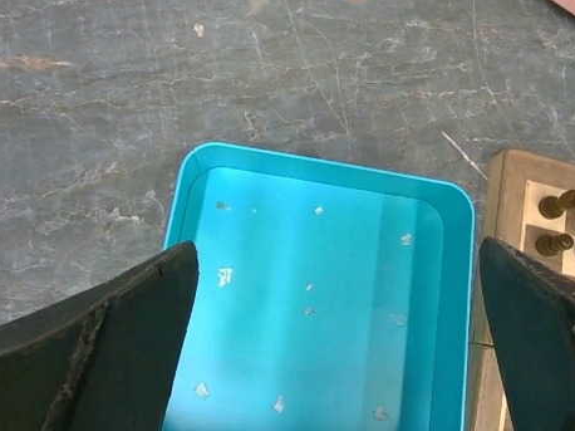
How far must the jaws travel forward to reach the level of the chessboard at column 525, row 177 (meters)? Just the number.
0.16
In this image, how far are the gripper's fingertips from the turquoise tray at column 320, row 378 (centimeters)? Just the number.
20
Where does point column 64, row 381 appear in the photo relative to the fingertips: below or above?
below
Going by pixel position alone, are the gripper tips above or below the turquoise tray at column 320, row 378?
above
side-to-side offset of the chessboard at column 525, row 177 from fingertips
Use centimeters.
14 right
